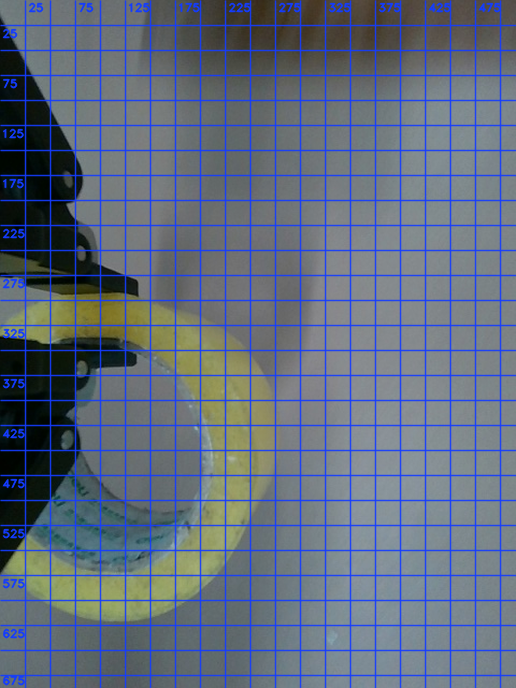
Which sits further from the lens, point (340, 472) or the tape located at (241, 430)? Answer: point (340, 472)
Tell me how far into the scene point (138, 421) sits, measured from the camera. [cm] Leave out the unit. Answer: 32.2
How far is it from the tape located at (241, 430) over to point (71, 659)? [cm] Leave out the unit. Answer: 35.9
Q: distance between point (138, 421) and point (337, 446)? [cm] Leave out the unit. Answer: 15.2
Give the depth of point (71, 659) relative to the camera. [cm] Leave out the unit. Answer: 35.0
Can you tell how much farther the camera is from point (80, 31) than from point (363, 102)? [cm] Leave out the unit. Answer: 5.8
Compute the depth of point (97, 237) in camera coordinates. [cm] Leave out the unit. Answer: 32.6
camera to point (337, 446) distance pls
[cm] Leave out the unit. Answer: 27.8
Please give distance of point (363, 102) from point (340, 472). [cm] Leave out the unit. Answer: 24.0
